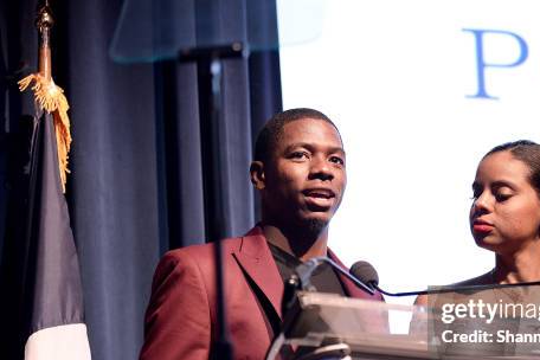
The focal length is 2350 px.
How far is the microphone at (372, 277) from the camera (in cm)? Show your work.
Edges: (354, 262), (424, 294)
True size parallel to the image plane: about 15.2 cm
Size in pixels = sqrt((424 - 354)^2 + (294 - 262)^2) = 77 px
Depth = focal length * true size / size in pixels = 2350 * 15.2 / 77 = 463.9 cm
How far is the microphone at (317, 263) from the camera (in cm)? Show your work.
Edges: (298, 286), (377, 291)
True size parallel to the image plane: about 12.6 cm
Size in pixels = sqrt((377 - 298)^2 + (291 - 286)^2) = 79 px
Depth = focal length * true size / size in pixels = 2350 * 12.6 / 79 = 374.8 cm
